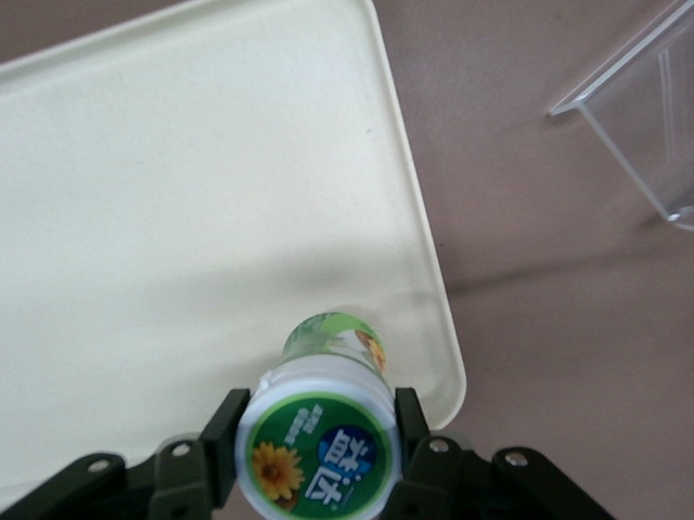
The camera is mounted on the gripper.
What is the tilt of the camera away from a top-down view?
around 11 degrees
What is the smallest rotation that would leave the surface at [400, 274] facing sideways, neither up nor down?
around 89 degrees
